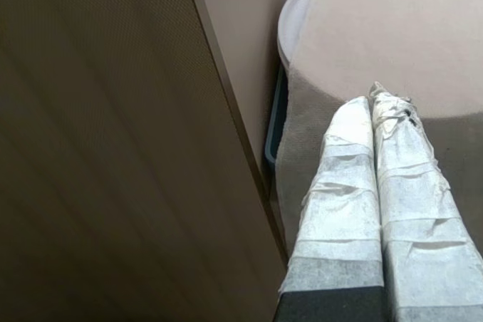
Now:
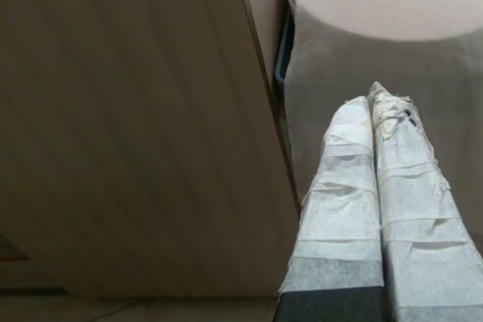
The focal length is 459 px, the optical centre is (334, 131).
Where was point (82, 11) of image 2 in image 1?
[19, 92]
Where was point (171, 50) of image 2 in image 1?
[133, 134]
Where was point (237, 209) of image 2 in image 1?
[223, 288]
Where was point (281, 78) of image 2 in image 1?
[271, 158]
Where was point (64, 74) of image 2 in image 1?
[6, 158]
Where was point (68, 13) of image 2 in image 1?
[0, 95]
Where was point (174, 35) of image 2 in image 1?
[136, 119]
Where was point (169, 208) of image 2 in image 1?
[146, 286]
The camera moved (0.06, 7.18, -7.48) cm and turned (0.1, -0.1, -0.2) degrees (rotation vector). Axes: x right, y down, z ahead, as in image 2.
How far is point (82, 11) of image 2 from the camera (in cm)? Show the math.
Same point in image 1: (19, 92)
Lens distortion: small
Corrected for the turn = (19, 92) rotated by (-0.1, 0.1, 0.2) degrees = (20, 92)
Shift in y = 92 - 11 = 81 px
Pixels from centre = 92 - 131 = -39 px
Depth = (focal length · move down - pixels from centre · move ahead) / shift = (459 · 7.18 - (-39) · (-7.48)) / 81 = (3295.62 - 291.72) / 81 = 3003.9 / 81 = 37.1 cm
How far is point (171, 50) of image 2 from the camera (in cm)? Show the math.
Same point in image 1: (133, 134)
Lens distortion: small
Corrected for the turn = (133, 134) rotated by (-0.1, 0.1, 0.2) degrees = (134, 134)
Shift in y = 134 - 50 = 84 px
Pixels from centre = 134 - 131 = 3 px
Depth = (focal length · move down - pixels from centre · move ahead) / shift = (459 · 7.18 - 3 · (-7.48)) / 84 = (3295.62 - (-22.44)) / 84 = 3318.06 / 84 = 39.5 cm
